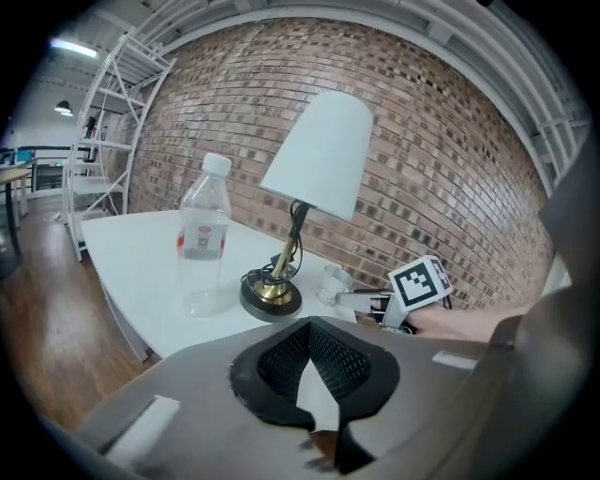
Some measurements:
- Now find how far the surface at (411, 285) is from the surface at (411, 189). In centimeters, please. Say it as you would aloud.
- fifty-nine centimetres
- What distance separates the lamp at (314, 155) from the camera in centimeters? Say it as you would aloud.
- fifteen centimetres
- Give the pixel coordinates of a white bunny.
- no white bunny in view
